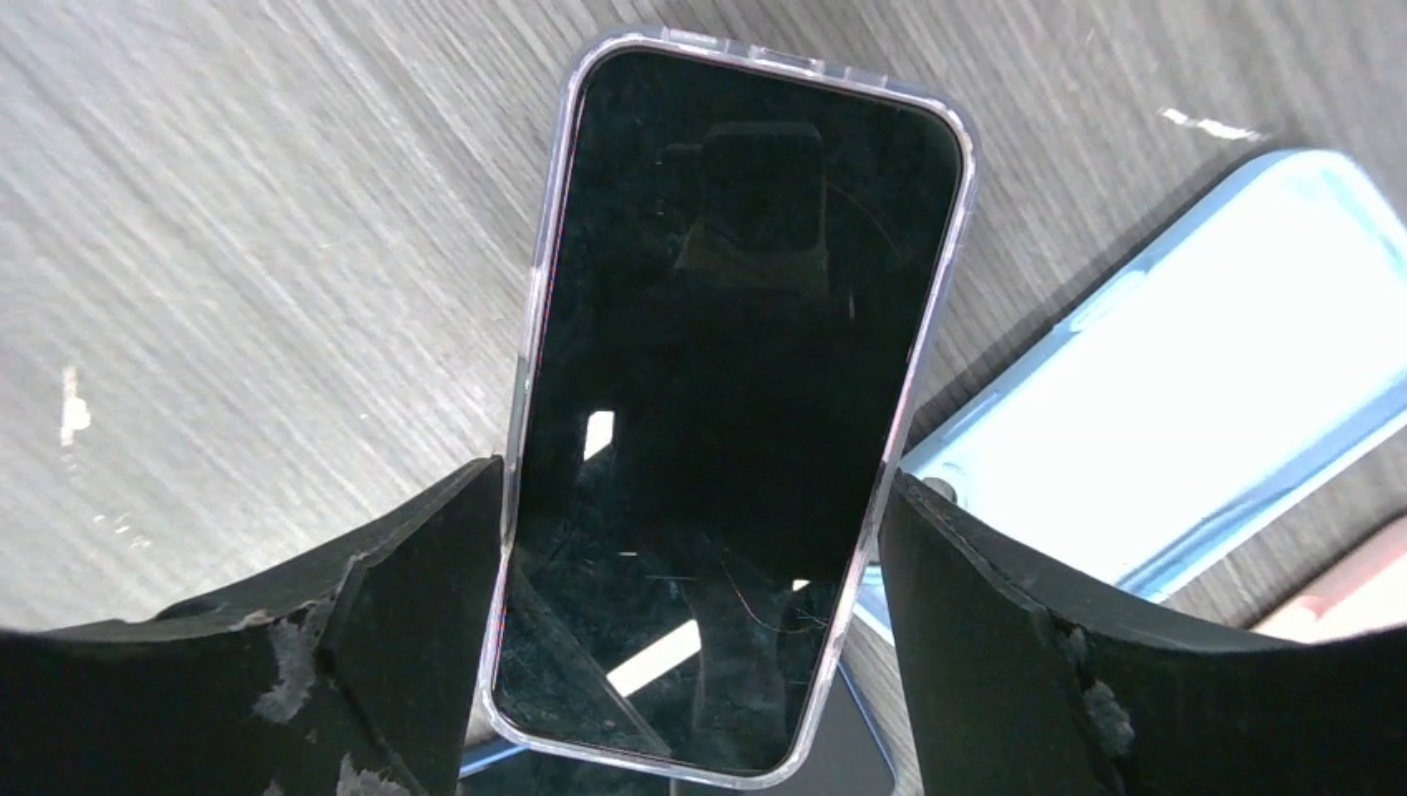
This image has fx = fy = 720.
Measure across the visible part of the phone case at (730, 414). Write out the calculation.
Actual size ≈ 7.4 cm
Endpoints: (517, 372), (900, 448)
Size in pixels = √((900 − 517)² + (448 − 372)²) = 390 px
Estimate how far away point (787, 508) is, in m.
0.14
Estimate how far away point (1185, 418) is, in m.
0.18
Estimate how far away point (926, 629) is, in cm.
11.0
